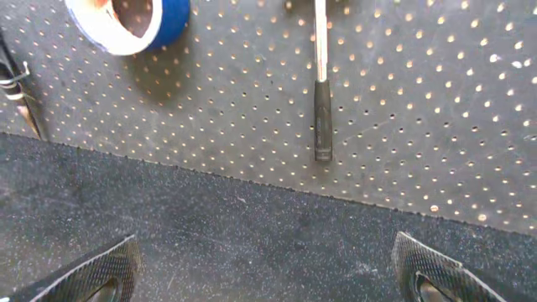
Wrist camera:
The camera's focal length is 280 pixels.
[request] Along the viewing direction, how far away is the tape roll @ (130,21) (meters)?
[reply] It's about 0.283m away.
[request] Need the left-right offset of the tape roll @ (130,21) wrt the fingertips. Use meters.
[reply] Probably 0.147m to the left.
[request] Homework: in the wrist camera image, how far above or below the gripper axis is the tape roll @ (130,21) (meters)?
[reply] I'd say 0.061m up.
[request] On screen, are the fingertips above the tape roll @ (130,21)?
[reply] No.
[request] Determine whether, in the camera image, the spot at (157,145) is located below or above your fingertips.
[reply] In the camera image, the spot at (157,145) is above the fingertips.
